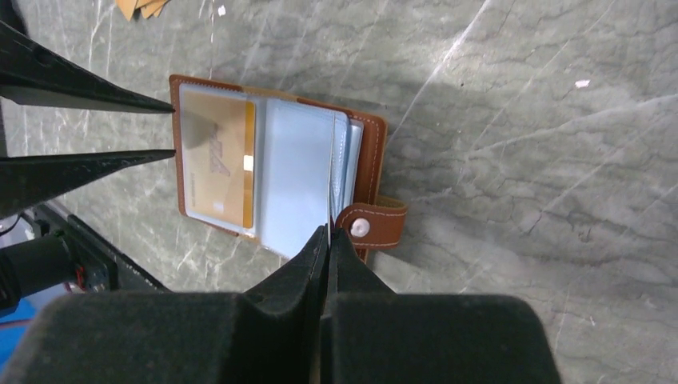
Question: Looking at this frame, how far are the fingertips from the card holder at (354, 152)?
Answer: 4.4 cm.

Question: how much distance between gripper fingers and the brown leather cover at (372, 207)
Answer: 2.3 cm.

